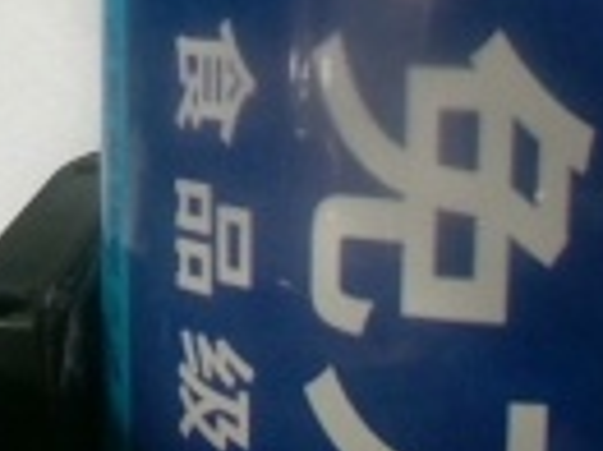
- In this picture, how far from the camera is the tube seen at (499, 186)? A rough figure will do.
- 6 cm
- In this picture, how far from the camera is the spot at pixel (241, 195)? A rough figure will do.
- 6 cm
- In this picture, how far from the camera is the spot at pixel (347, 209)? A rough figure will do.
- 6 cm
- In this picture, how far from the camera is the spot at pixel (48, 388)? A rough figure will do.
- 7 cm
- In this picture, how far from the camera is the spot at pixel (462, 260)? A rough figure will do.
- 6 cm
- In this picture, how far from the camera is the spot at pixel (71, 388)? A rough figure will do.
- 8 cm
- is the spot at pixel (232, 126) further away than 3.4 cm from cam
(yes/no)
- Yes
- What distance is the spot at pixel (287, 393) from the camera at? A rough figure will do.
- 6 cm
